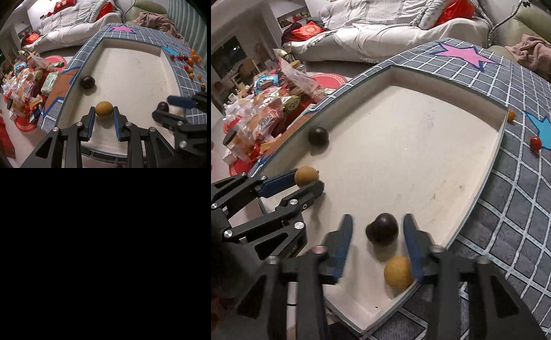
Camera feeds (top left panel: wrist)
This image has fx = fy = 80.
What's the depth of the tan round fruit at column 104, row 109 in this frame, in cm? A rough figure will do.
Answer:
11cm.
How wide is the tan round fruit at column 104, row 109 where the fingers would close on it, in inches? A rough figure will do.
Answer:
Around 1in, I'd say.
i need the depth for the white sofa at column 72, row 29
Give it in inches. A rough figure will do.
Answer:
The depth is 34in.
